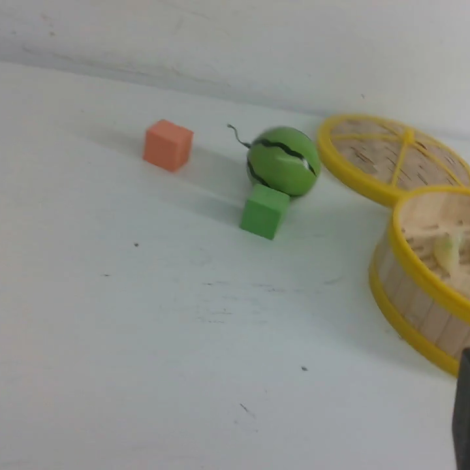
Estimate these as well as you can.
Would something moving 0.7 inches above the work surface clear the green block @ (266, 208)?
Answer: no
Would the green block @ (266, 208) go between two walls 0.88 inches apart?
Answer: no
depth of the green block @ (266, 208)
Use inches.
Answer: 22
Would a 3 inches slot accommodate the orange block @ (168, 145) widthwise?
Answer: yes
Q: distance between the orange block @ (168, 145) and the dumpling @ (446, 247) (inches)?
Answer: 12
